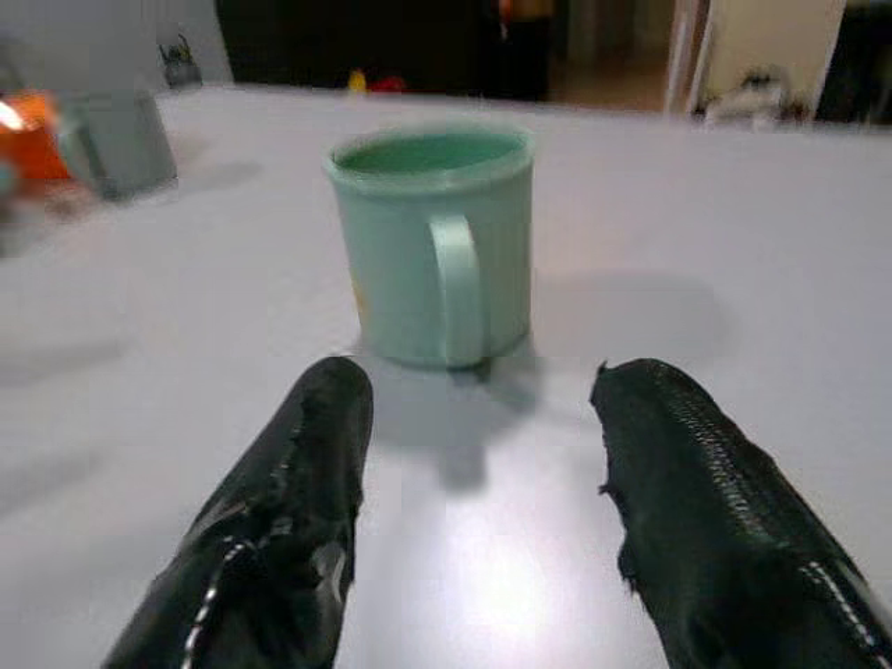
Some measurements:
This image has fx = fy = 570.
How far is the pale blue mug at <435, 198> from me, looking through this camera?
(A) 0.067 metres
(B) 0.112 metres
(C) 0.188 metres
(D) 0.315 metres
C
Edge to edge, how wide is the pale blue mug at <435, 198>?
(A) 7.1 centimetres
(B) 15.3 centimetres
A
